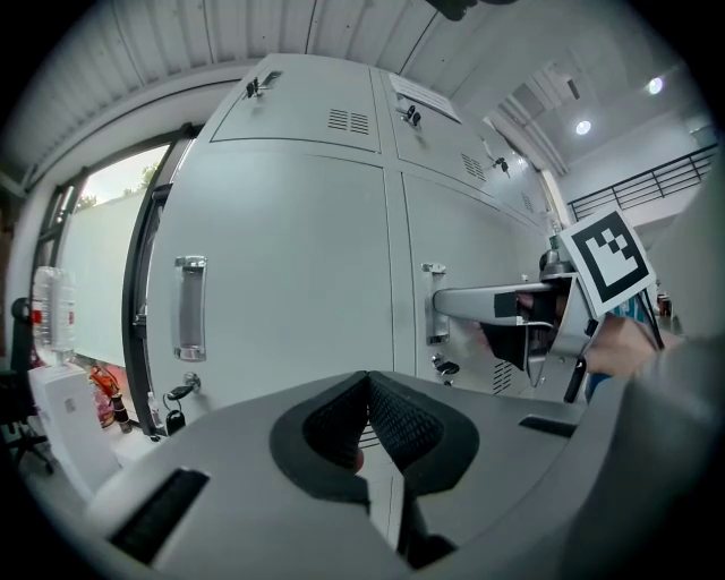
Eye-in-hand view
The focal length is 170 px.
Operator: Determine whether the spot at 293,211 is positioned farther from the camera than the spot at 453,347. Yes or no?
Robot: no
Operator: depth of the spot at 335,231
Measure in m.
Robot: 0.182m
Operator: Say the depth of the spot at 365,441. Measure in m.
Robot: 0.162m
Operator: Which is nearer to the camera, would you say: the spot at 377,250 or the spot at 282,280?
Robot: the spot at 282,280
Operator: Quick sanity check: the spot at 356,279 more than 0.32m out from the camera? Yes or no?
Robot: no
